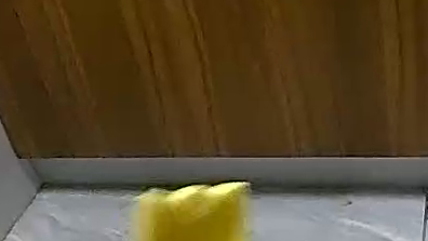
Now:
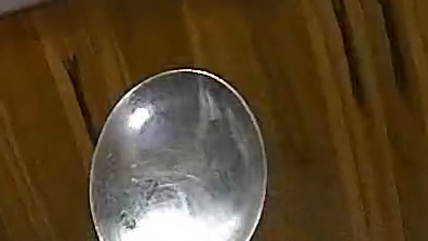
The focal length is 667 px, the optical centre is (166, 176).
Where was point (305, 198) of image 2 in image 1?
[335, 2]
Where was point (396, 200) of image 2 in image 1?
out of view
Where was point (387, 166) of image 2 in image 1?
out of view
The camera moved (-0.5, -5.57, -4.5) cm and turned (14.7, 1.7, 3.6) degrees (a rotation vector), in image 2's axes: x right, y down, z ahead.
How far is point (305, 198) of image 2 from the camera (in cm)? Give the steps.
Same point in image 1: (335, 2)
Lens distortion: too large to triangulate
Estimated depth ≈ 99.2 cm
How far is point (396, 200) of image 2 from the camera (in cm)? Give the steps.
Same point in image 1: out of view, so can't triangulate
Estimated depth ≈ 95.1 cm
